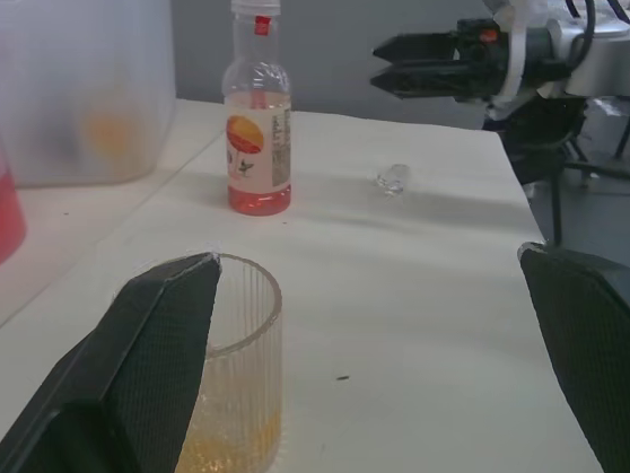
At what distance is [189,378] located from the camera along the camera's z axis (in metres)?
0.083

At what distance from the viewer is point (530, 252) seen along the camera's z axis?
92mm

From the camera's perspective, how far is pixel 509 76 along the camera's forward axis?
1.081 ft

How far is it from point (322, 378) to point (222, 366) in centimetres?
11.6

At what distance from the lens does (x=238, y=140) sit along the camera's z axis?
0.404 m

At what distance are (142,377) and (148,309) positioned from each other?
0.033ft

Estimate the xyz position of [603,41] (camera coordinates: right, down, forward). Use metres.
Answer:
(0.218, -0.147, 0.322)

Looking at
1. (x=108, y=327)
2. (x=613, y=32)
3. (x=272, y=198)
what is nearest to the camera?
(x=108, y=327)

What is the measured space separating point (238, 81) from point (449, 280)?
24.3 cm

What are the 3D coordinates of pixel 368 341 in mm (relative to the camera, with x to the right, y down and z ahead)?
(36, 70, 298)

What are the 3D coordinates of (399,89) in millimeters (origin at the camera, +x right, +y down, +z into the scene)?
(66, -116, 347)

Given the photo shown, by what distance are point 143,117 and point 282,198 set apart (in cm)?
16.7

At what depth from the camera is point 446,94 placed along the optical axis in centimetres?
34.3

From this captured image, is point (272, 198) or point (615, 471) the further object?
point (272, 198)

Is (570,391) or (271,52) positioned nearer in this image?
(570,391)

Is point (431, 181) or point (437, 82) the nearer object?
point (437, 82)

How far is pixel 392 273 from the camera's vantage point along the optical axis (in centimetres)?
36.1

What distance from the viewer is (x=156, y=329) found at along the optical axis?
7.0 cm

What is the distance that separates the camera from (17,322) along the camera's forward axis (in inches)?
12.12

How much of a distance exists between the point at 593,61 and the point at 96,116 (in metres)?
0.432

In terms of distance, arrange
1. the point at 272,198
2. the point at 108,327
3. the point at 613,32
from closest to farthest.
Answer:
the point at 108,327
the point at 613,32
the point at 272,198

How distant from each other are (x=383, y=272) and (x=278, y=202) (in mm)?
132

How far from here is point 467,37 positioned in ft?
1.097
